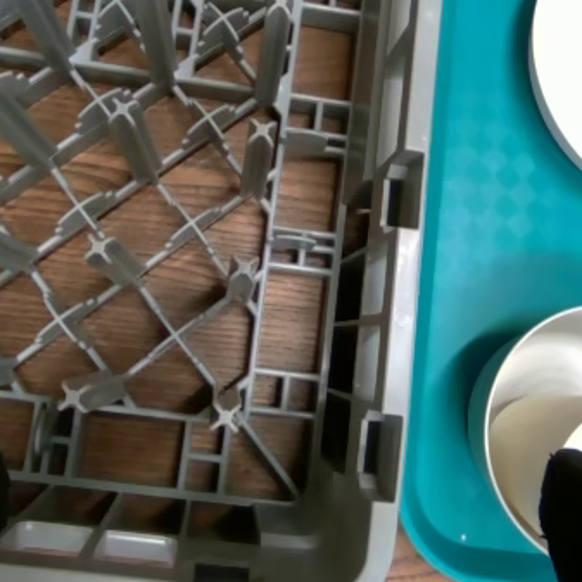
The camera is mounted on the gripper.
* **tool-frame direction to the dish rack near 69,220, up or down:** down
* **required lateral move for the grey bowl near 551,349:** right
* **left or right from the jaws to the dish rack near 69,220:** left
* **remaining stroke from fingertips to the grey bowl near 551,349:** 173 mm
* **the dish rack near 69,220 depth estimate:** 269 mm
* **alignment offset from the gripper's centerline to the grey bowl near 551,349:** 143 mm to the right, then 92 mm down
